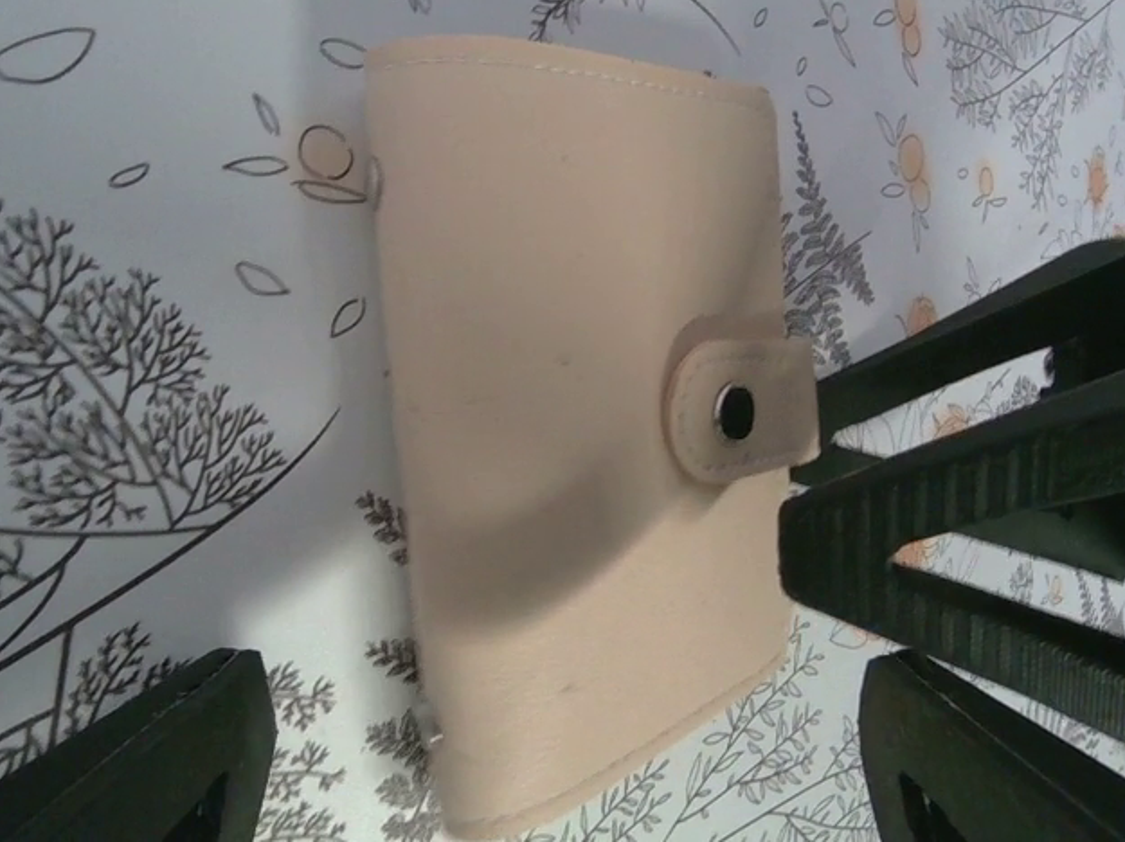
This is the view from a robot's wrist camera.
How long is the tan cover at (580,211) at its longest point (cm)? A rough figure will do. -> roughly 10cm
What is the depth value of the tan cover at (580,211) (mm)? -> roughly 104mm
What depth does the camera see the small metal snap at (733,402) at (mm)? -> roughly 122mm
